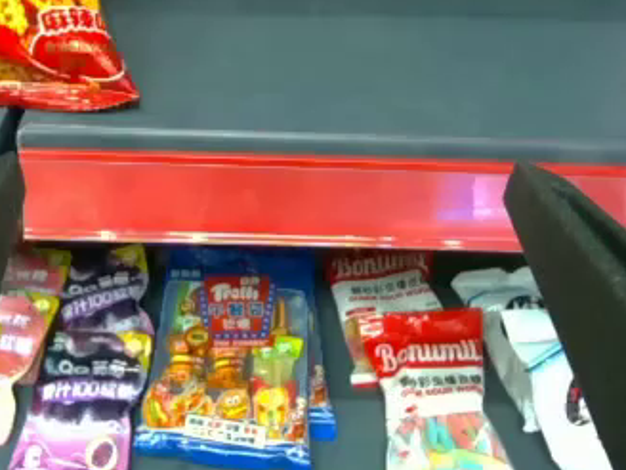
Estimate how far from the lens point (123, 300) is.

Approximately 644 millimeters.

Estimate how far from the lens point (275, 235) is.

Approximately 266 millimeters.

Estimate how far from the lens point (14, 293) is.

Approximately 624 millimeters.

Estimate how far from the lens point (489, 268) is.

Approximately 731 millimeters.

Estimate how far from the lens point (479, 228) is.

Approximately 276 millimeters.

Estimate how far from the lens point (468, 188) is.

Approximately 269 millimeters.

